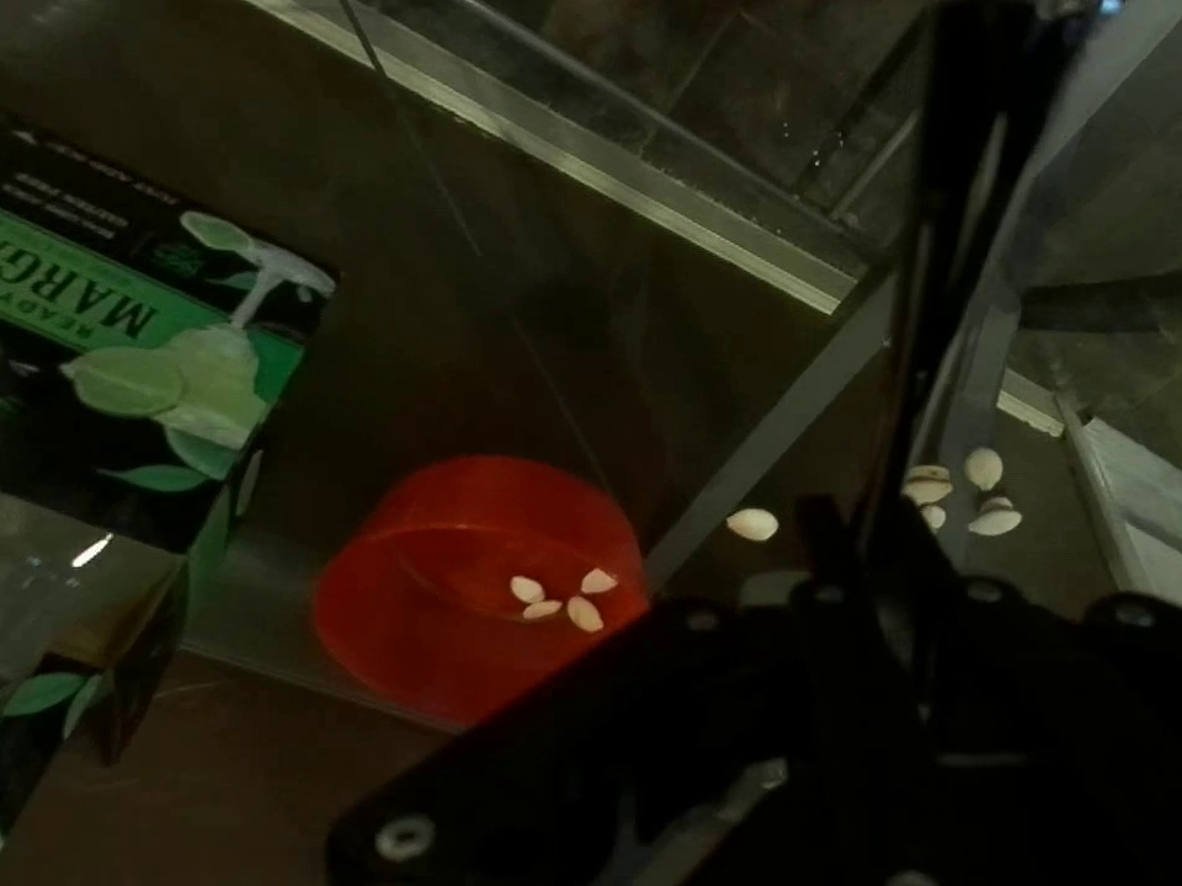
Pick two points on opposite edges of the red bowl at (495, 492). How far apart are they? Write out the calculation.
Real size ≈ 11.6 cm
Opposite edges: (342, 667), (605, 492)
Apparent size = √((605 - 342)² + (667 - 492)²) = 316 px
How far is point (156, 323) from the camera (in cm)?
22.5
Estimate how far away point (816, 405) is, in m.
0.32
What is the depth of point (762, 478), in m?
0.34
